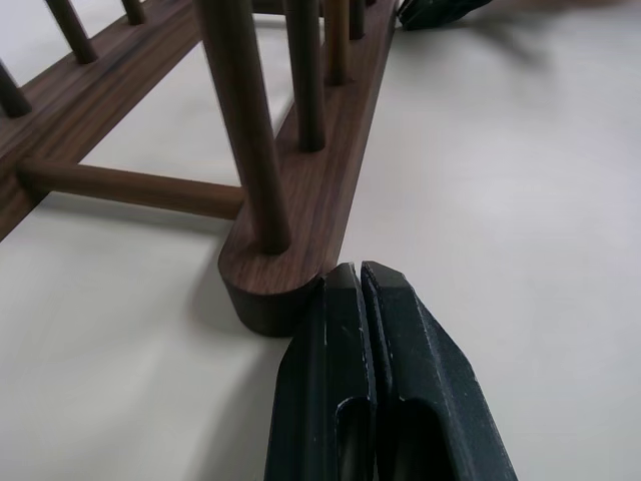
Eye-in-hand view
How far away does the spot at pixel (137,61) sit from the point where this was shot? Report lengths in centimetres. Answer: The camera is 17.7 centimetres from the spot at pixel (137,61).
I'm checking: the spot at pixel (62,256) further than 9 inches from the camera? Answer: Nope.
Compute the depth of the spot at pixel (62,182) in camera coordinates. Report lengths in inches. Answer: I'd estimate 4.8 inches.
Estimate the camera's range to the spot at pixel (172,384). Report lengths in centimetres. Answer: Maybe 9.2 centimetres.
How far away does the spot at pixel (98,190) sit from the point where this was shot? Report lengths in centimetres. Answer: Its depth is about 11.7 centimetres.
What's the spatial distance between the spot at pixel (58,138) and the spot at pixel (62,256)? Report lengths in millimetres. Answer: Estimated: 53 millimetres.
